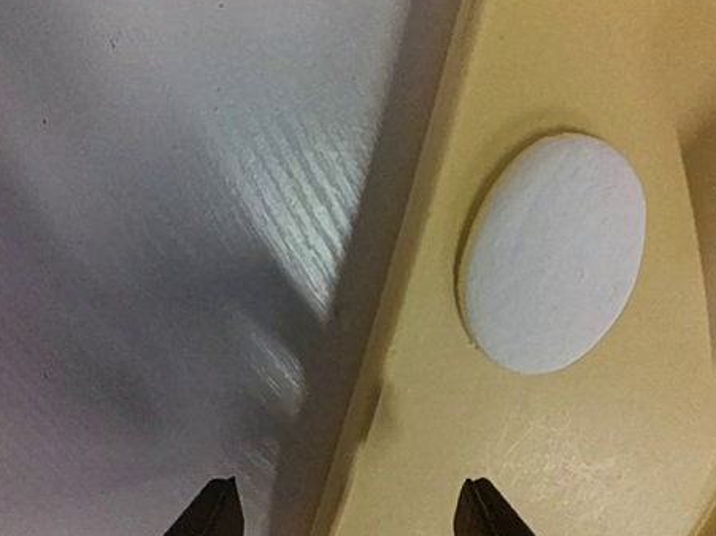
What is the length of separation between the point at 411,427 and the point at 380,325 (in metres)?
0.029

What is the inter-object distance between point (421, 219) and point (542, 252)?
0.032 metres

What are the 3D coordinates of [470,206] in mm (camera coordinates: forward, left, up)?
(105, -22, 12)

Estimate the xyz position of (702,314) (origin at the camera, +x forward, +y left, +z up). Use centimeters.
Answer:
(14.7, -10.9, -1.7)

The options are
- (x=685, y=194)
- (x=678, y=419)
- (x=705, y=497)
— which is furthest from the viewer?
(x=705, y=497)

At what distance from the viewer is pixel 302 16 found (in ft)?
0.276

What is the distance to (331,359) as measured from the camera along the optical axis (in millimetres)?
107

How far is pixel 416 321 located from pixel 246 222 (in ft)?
0.131

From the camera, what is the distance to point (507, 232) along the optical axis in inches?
4.18

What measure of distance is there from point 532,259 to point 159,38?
0.276ft

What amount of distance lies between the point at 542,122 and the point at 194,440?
96 mm

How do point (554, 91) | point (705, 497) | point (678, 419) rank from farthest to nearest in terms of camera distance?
point (705, 497) → point (678, 419) → point (554, 91)

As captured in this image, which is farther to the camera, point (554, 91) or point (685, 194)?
point (685, 194)

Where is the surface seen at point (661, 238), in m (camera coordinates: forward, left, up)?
(0.128, -0.080, 0.007)

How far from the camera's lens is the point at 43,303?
0.085 metres

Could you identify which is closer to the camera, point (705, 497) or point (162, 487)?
point (162, 487)

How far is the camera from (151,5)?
0.075 metres

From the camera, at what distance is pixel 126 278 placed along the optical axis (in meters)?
0.089

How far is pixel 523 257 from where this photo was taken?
110mm

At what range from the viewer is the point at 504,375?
122 mm

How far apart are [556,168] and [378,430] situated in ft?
0.222

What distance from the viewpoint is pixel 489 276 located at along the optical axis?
0.355ft

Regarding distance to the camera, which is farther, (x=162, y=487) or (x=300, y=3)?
(x=162, y=487)
